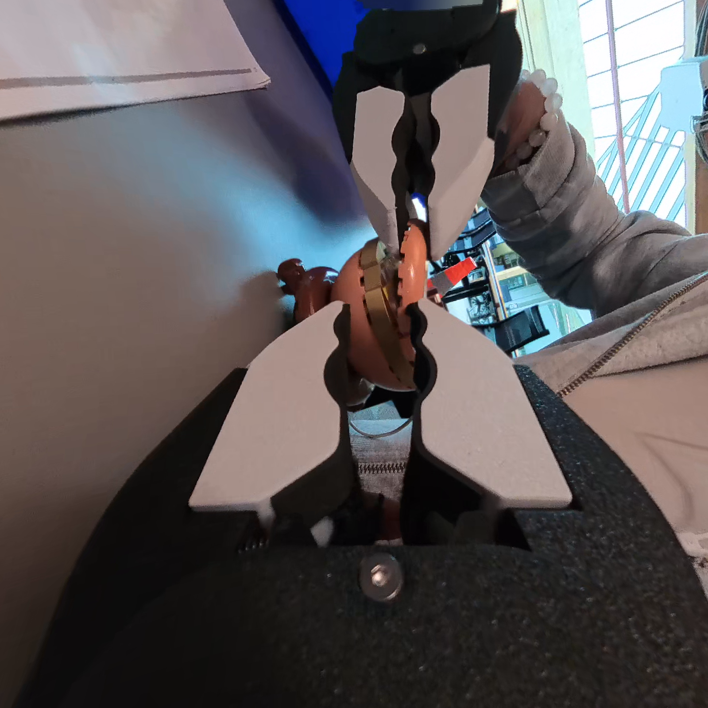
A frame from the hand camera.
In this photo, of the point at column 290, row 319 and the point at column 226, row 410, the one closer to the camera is the point at column 226, row 410.
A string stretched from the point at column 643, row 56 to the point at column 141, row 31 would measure 6.14 m.
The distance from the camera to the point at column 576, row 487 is 0.06 m.
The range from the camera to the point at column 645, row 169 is 4.47 m.
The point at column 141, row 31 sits 0.15 m from the camera.
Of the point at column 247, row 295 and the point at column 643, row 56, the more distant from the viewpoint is the point at column 643, row 56.
